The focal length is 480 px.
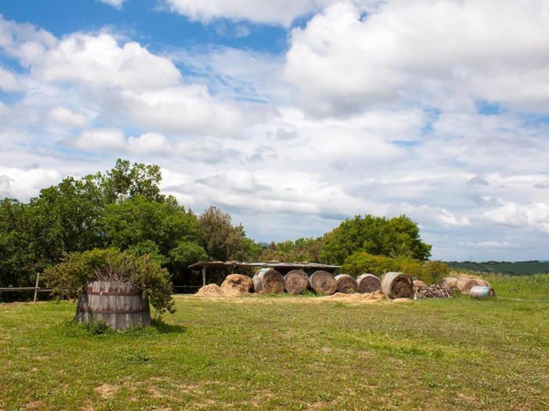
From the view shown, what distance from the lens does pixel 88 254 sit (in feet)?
42.8

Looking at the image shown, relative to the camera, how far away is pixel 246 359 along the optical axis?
10.5m

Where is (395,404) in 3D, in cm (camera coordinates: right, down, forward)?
(199, 326, 789)

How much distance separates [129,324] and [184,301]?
1501 cm

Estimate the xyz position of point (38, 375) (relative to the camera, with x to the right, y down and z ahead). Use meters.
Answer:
(-4.22, 3.04, 8.49)

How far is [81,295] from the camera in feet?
42.3

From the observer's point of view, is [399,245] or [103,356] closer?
[103,356]

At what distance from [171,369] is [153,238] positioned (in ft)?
112

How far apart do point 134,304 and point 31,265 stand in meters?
27.9

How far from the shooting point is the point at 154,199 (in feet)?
182

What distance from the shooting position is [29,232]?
37.3 meters

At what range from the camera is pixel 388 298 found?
109 ft

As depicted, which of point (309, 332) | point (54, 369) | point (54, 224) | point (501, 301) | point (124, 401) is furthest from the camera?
point (54, 224)

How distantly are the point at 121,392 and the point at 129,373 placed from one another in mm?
1167

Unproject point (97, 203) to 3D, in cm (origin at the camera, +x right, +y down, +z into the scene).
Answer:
(-1770, -21, 4742)

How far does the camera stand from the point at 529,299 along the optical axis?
105 ft

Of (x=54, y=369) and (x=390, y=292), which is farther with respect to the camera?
(x=390, y=292)

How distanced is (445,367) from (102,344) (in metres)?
7.89

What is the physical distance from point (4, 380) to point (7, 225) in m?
33.9

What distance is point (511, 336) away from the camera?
15528 millimetres

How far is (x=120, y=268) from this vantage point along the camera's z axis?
1331 cm

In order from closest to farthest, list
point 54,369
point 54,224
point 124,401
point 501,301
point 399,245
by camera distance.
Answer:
1. point 124,401
2. point 54,369
3. point 501,301
4. point 54,224
5. point 399,245
